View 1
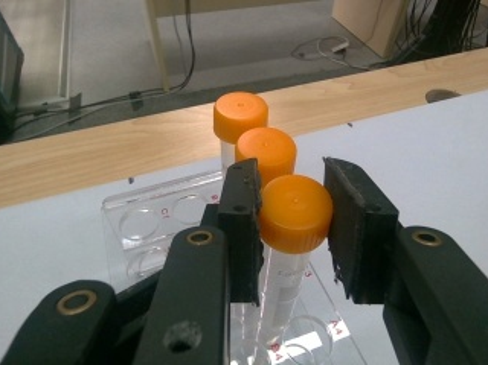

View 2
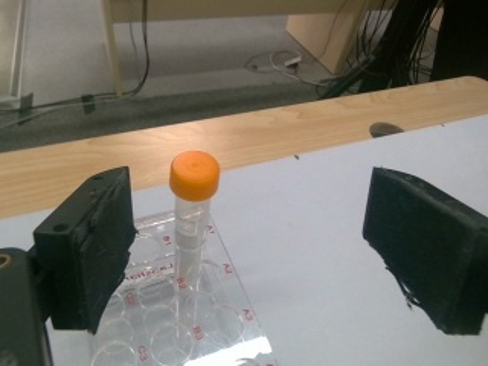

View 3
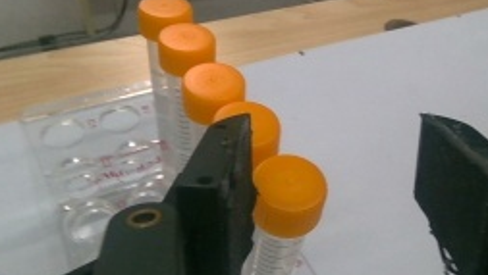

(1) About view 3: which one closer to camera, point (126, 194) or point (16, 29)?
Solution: The closer one is point (126, 194).
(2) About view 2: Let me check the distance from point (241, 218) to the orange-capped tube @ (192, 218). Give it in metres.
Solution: The distance is about 0.124 metres.
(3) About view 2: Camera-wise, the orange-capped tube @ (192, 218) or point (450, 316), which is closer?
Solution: I'd say point (450, 316).
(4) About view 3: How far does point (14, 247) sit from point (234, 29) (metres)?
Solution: approx 0.274 metres
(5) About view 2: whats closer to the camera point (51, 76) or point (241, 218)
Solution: Point (241, 218) is closest.
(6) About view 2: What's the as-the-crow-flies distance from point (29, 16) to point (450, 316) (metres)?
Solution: About 2.537 metres.
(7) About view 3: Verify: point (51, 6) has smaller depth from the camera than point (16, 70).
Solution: nope
